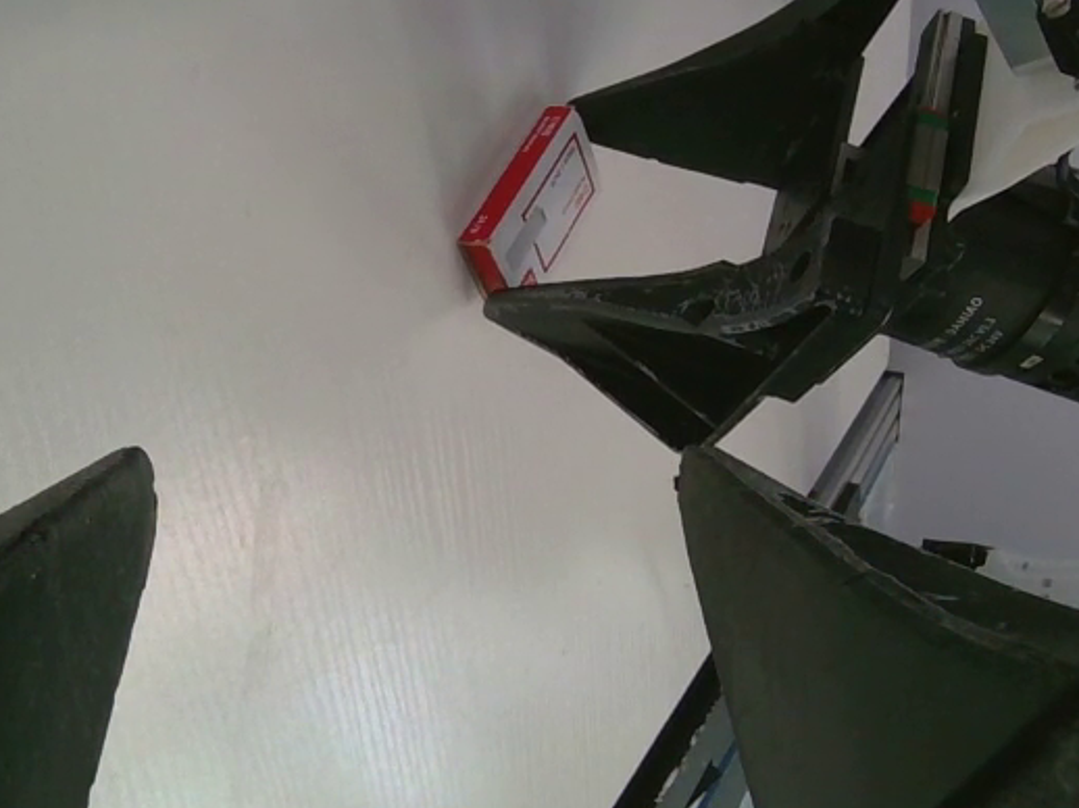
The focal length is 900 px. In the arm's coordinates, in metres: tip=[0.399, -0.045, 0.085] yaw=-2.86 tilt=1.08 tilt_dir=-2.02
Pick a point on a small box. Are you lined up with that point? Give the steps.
Small box: at (521, 225)
Where the gripper would land if lowered straight down: (142, 406)
Offset right in the image ≈ 0.137 m
Offset up in the image ≈ 0.037 m
Image right, in the arm's axes = (cos(yaw), sin(yaw)) = (cos(-2.86), sin(-2.86)) = (-0.961, -0.278)
Image up, in the arm's axes = (-sin(yaw), cos(yaw)) = (0.278, -0.961)
Move = offset right × image right + offset up × image up = 0.137 × (-0.961, -0.278) + 0.037 × (0.278, -0.961) = (-0.121, -0.074) m
New position = tip + move = (0.399, -0.045) + (-0.121, -0.074) = (0.278, -0.119) m
Length of the move = √((-0.121)² + (-0.074)²) = 0.142 m
Lined up (within 0.02 m)? 0.142 ≥ 0.02, so no
